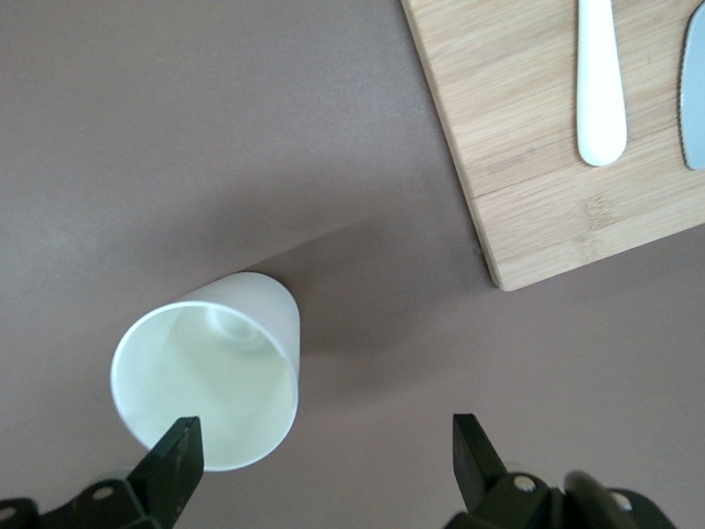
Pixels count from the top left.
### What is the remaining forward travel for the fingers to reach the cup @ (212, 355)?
Roughly 0.076m.

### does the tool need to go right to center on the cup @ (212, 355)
no

